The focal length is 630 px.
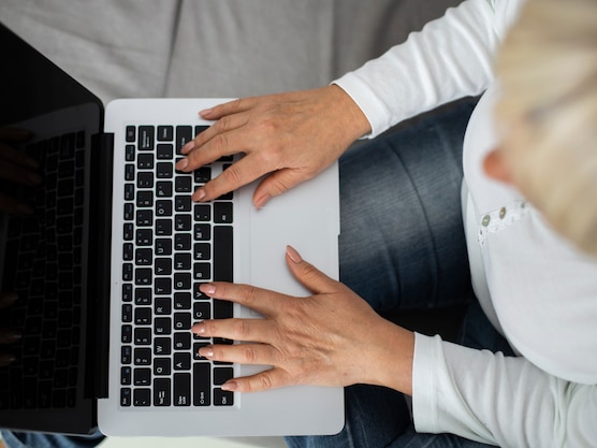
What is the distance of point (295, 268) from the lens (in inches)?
35.0

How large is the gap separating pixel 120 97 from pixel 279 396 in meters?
0.65

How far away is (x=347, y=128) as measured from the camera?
0.94 metres

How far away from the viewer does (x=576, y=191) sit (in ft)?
1.45

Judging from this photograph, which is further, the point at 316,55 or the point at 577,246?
the point at 316,55

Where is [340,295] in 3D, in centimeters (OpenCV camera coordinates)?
(6, 10, 88)

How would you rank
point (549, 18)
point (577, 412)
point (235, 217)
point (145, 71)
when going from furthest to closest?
point (145, 71) → point (235, 217) → point (577, 412) → point (549, 18)

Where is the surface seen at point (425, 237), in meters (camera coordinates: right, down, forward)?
(0.21, 0.02, 1.05)

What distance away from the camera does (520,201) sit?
2.60 ft

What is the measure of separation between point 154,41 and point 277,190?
49 centimetres

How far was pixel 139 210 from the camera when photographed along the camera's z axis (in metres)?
0.91

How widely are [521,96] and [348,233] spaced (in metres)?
0.59

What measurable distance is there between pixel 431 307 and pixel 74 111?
2.26 feet

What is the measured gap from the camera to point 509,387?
0.83m

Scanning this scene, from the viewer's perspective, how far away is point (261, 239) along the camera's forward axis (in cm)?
91

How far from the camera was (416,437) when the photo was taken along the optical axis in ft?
3.05

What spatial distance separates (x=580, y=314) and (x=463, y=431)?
25cm

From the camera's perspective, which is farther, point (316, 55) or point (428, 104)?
point (316, 55)

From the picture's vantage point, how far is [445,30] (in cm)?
96

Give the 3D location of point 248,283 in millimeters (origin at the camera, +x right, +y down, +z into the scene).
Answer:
(-71, 84, 900)

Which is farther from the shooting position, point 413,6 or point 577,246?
point 413,6

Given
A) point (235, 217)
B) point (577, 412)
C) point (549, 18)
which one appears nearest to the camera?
point (549, 18)

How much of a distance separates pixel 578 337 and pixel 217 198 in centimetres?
50
